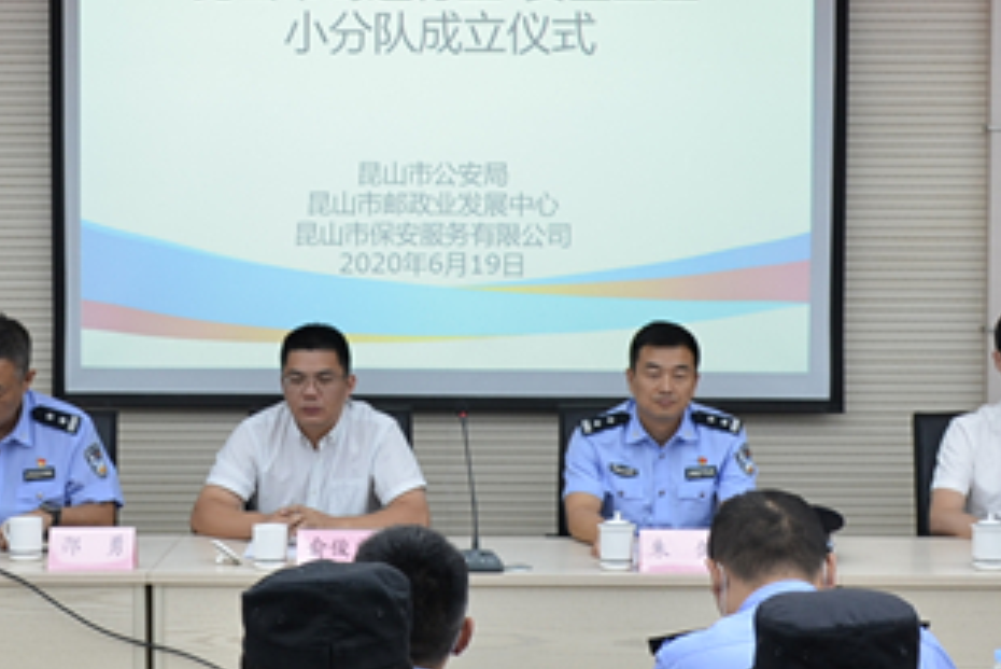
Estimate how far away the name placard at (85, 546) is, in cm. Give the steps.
Edges: (47, 549), (135, 549)
Real span across the line of sight ≈ 22.1 cm
Span in pixels = 135 − 47 = 88 px
Focal length ≈ 2360 px
Depth = focal length × real span / span in pixels = 2360 × 22.1 / 88 = 592.7 cm
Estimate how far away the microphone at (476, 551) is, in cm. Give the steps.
Edges: (458, 412), (496, 573)
Real span across the line of sight ≈ 39.8 cm
Span in pixels = √((496 − 458)² + (573 − 412)²) = 165 px
Depth = focal length × real span / span in pixels = 2360 × 39.8 / 165 = 569.3 cm
